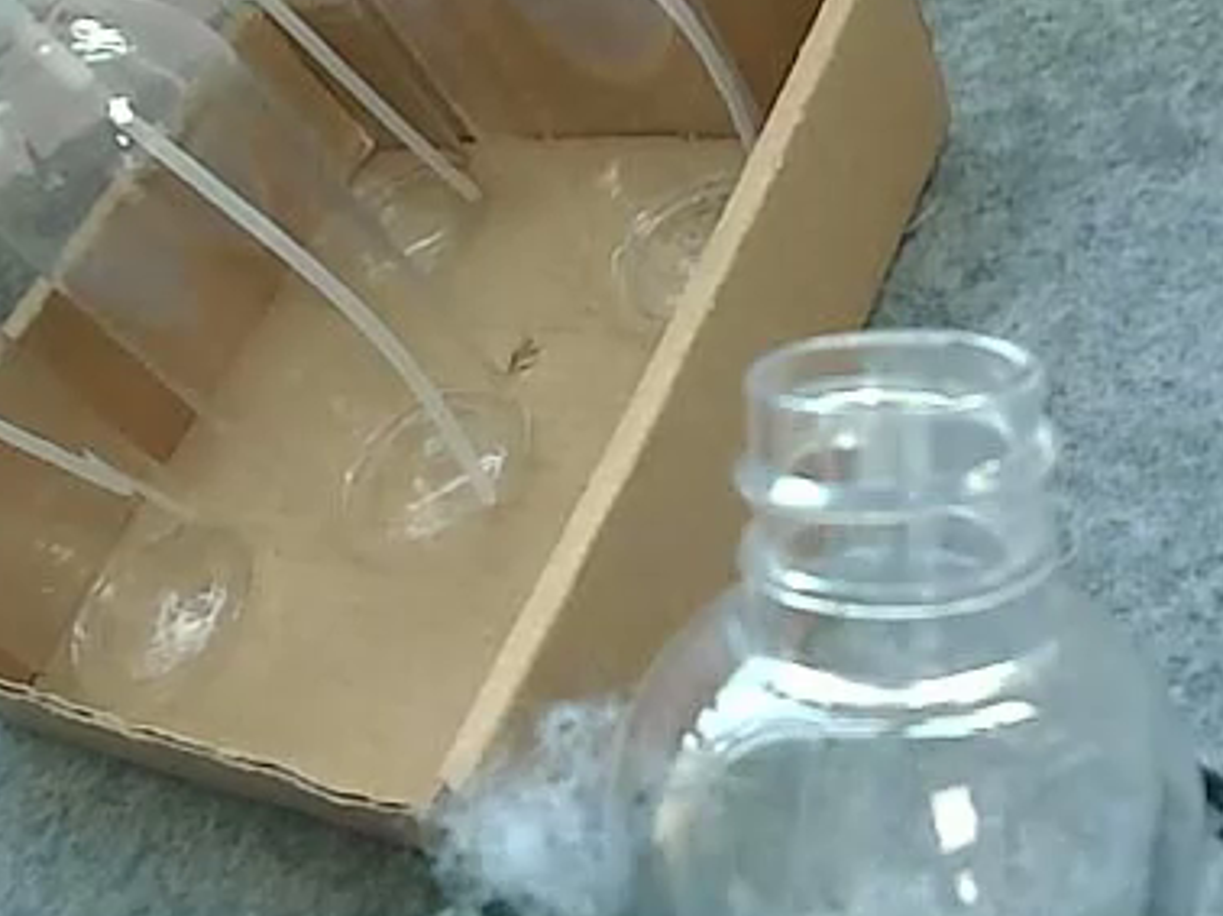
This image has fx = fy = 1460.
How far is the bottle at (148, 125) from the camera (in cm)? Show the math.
Physical size: about 4.0 cm
Opposite edges: (25, 257), (225, 44)
Size in pixels = sqrt((225 - 25)^2 + (257 - 44)^2) = 292 px
Distance = focal length * physical size / size in pixels = 1460 * 4.0 / 292 = 20.0 cm
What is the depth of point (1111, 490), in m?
0.203
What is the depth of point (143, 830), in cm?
24.9
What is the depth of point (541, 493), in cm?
24.9
